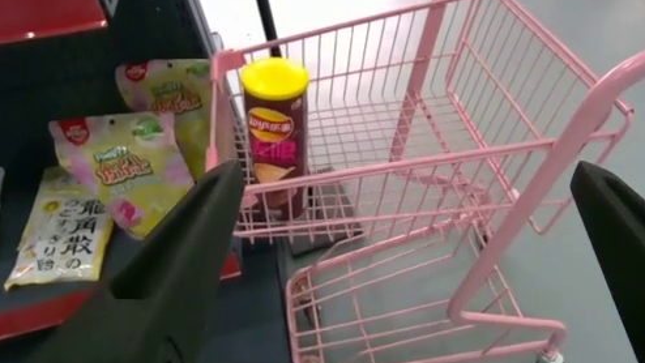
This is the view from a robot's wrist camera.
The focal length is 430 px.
Input: For my lab report, what is the width of the yellow lid (centimeters)?
Output: About 6.7 centimeters across.
Input: I'd like the distance from the camera to the yellow lid. In centimeters, please.
Output: Close to 44.2 centimeters.
